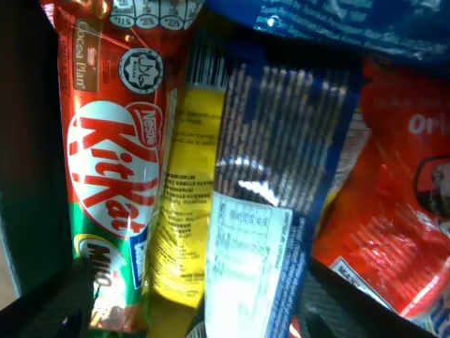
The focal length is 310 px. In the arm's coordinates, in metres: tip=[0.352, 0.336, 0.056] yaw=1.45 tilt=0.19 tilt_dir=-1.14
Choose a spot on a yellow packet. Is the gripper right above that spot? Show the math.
Yellow packet: at (185, 211)
Spot straight below the gripper: (194, 255)
Gap right in the image ~ -0.003 m
Gap up in the image ~ 0.018 m
Image right, in the arm's axes = (cos(yaw), sin(yaw)) = (cos(1.45), sin(1.45)) = (0.121, 0.993)
Image up, in the arm's axes = (-sin(yaw), cos(yaw)) = (-0.993, 0.121)
Move = gap right * image right + gap up * image up = -0.003 * (0.121, 0.993) + 0.018 * (-0.993, 0.121) = (-0.018, -0.001) m
Goal = tip + move = (0.352, 0.336) + (-0.018, -0.001) = (0.334, 0.335) m
Length of the move = sqrt((-0.018)**2 + (-0.001)**2) = 0.018 m
Lined up (within 0.02 m)? 0.018 < 0.02, so yes
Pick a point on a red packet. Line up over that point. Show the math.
Red packet: at (399, 234)
Spot straight below the gripper: (194, 255)
Gap right in the image ~ 0.064 m
Gap up in the image ~ 0.013 m
Image right, in the arm's axes = (cos(yaw), sin(yaw)) = (cos(1.45), sin(1.45)) = (0.121, 0.993)
Image up, in the arm's axes = (-sin(yaw), cos(yaw)) = (-0.993, 0.121)
Move = gap right * image right + gap up * image up = 0.064 * (0.121, 0.993) + 0.013 * (-0.993, 0.121) = (-0.005, 0.065) m
Goal = tip + move = (0.352, 0.336) + (-0.005, 0.065) = (0.347, 0.401) m
Length of the move = sqrt((-0.005)**2 + 0.065**2) = 0.065 m
Lined up before the move (within 0.02 m)? 0.065 >= 0.02, so no
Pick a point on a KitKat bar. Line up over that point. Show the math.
KitKat bar: at (112, 174)
Spot straight below the gripper: (194, 255)
Gap right in the image ~ -0.019 m
Gap up in the image ~ 0.038 m
Image right, in the arm's axes = (cos(yaw), sin(yaw)) = (cos(1.45), sin(1.45)) = (0.121, 0.993)
Image up, in the arm's axes = (-sin(yaw), cos(yaw)) = (-0.993, 0.121)
Move = gap right * image right + gap up * image up = -0.019 * (0.121, 0.993) + 0.038 * (-0.993, 0.121) = (-0.040, -0.014) m
Goal = tip + move = (0.352, 0.336) + (-0.040, -0.014) = (0.312, 0.322) m
Length of the move = sqrt((-0.040)**2 + (-0.014)**2) = 0.042 m
Lined up before the move (within 0.02 m)? 0.042 >= 0.02, so no
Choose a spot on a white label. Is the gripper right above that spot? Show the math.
White label: at (261, 238)
Spot straight below the gripper: (194, 255)
Gap right in the image ~ 0.020 m
Gap up in the image ~ 0.022 m
Image right, in the arm's axes = (cos(yaw), sin(yaw)) = (cos(1.45), sin(1.45)) = (0.121, 0.993)
Image up, in the arm's axes = (-sin(yaw), cos(yaw)) = (-0.993, 0.121)
Move = gap right * image right + gap up * image up = 0.020 * (0.121, 0.993) + 0.022 * (-0.993, 0.121) = (-0.019, 0.023) m
Goal = tip + move = (0.352, 0.336) + (-0.019, 0.023) = (0.333, 0.359) m
Length of the move = sqrt((-0.019)**2 + 0.023**2) = 0.030 m
Lined up (within 0.02 m)? 0.030 >= 0.02, so no
